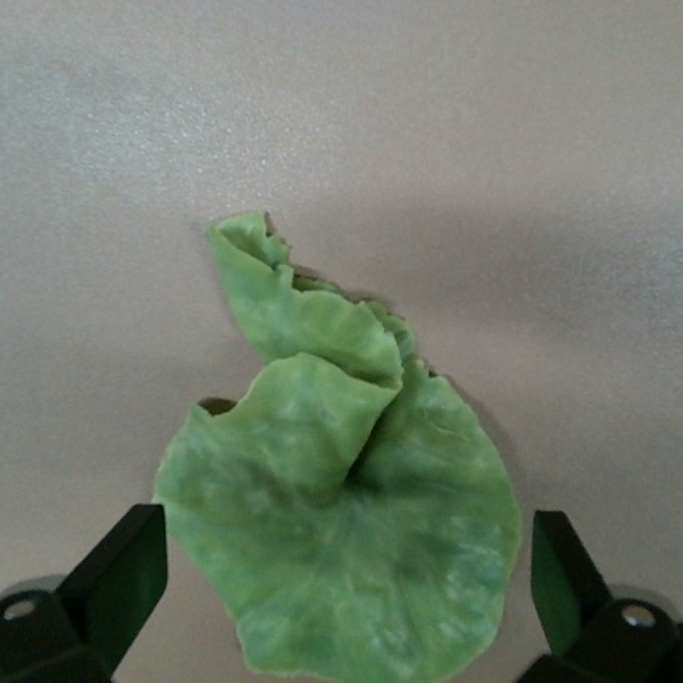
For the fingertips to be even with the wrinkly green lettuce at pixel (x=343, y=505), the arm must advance 23 mm.
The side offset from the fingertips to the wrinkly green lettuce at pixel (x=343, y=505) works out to 4 mm to the left.
